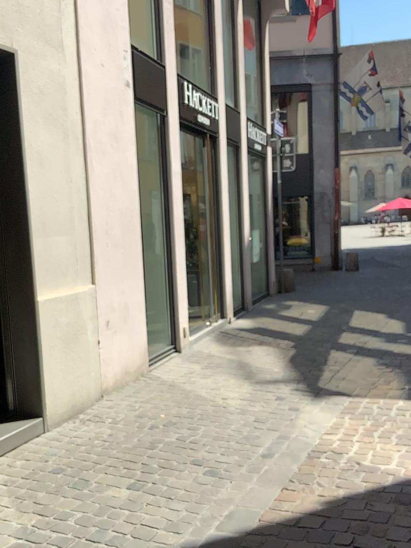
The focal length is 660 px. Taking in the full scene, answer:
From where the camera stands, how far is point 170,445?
376 centimetres

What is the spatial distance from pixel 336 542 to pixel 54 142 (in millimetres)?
3088

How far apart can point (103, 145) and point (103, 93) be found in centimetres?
39

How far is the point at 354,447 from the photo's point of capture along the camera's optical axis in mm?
3642

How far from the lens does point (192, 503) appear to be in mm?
3060

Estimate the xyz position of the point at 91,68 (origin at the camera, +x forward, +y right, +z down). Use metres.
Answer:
(4.86, -0.84, -1.50)

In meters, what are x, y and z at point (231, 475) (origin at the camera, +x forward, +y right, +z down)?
(3.35, 0.14, 1.03)

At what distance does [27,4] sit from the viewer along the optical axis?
13.5 feet

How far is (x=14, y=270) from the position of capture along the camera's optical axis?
4001 millimetres

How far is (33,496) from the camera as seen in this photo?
3.15m

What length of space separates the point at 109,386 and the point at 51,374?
67 centimetres

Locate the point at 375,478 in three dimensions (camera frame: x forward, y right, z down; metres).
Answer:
(3.29, 0.85, 1.03)

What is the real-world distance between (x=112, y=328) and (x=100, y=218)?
0.82 m

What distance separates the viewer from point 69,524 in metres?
2.88

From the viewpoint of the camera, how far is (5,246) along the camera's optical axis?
3979mm

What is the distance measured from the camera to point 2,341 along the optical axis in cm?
406
